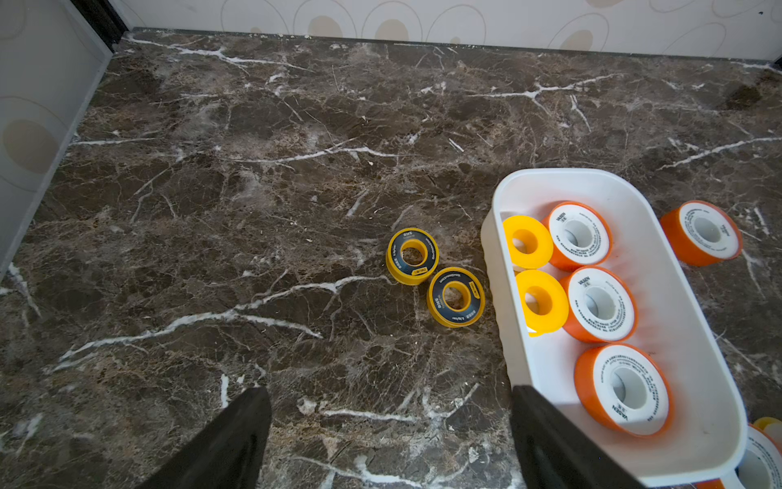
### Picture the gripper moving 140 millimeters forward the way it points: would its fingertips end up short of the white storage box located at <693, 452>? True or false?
False

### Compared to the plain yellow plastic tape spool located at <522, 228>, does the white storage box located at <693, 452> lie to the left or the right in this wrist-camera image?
Right

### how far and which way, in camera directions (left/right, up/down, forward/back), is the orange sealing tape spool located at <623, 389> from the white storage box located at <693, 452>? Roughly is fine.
10 millimeters to the left, then 19 millimeters up, then 51 millimeters forward

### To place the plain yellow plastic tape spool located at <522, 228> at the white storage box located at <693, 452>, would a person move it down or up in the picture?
Down

